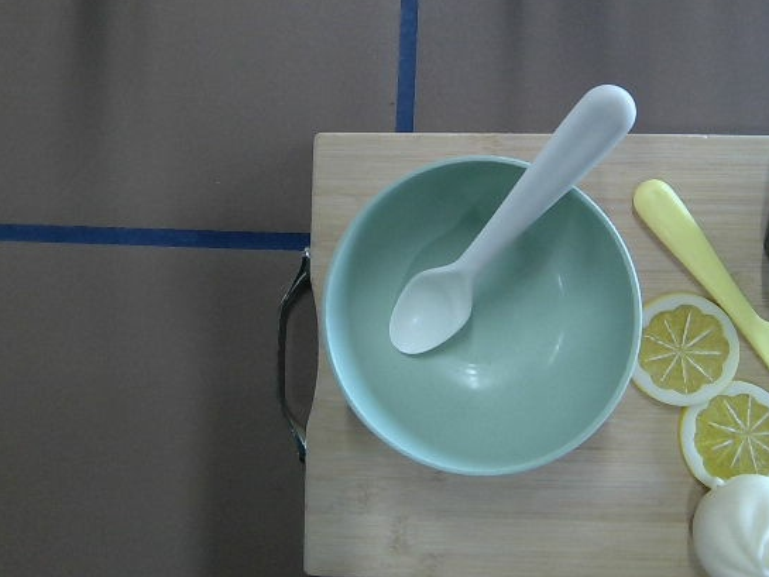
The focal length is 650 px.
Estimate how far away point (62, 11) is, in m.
0.380
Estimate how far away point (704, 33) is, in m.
0.364
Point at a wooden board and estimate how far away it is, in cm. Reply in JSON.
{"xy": [607, 511], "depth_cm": 35.0}
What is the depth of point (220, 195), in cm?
37.2
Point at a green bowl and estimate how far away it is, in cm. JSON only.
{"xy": [534, 373], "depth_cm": 31.9}
